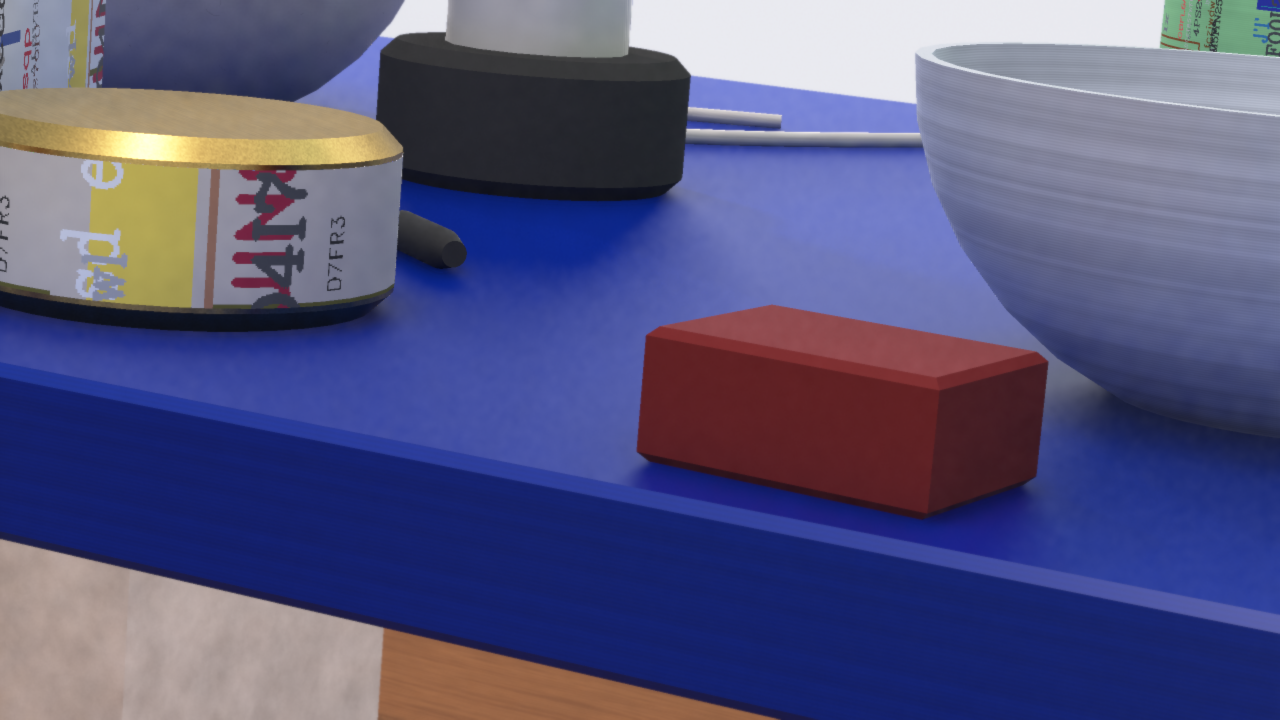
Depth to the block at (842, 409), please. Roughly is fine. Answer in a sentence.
The block at (842, 409) sits 17 in from the camera.
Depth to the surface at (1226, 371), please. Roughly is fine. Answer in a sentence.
The surface at (1226, 371) sits 20 in from the camera.
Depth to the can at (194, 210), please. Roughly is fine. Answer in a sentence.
The can at (194, 210) sits 21 in from the camera.
